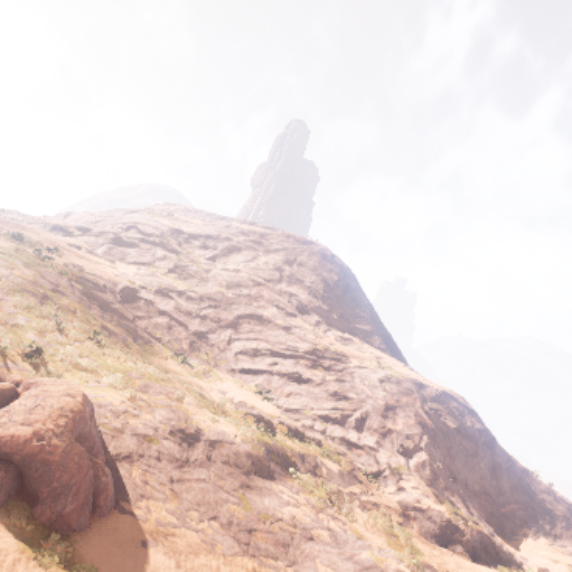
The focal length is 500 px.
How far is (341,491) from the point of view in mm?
20632

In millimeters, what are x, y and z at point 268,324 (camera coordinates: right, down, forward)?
(-1455, 2726, 35005)

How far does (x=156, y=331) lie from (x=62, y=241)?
11081 mm

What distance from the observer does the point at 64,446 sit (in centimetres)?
1144

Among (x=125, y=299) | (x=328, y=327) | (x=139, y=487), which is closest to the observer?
(x=139, y=487)

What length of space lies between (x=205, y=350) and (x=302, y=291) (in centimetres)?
1597

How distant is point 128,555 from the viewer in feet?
37.4

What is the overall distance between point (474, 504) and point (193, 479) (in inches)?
875

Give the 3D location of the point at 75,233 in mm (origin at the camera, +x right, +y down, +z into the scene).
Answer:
(-16471, -4019, 36783)

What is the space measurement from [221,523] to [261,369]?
1503 cm

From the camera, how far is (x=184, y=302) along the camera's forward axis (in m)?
32.6

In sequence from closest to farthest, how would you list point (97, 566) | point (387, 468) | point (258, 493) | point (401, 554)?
point (97, 566), point (258, 493), point (401, 554), point (387, 468)

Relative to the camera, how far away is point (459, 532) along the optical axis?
917 inches

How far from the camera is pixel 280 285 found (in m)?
42.8

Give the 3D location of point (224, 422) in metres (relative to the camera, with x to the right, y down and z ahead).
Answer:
(-2.59, 5.57, 19.96)

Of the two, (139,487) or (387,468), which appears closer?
(139,487)

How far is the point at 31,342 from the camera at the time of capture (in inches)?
653

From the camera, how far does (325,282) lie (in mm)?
47419

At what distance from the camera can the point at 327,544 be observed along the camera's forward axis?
1730 cm

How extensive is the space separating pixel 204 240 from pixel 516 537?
32381 millimetres

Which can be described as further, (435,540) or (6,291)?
(435,540)

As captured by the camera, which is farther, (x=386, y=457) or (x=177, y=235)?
(x=177, y=235)

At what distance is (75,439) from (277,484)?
886 centimetres
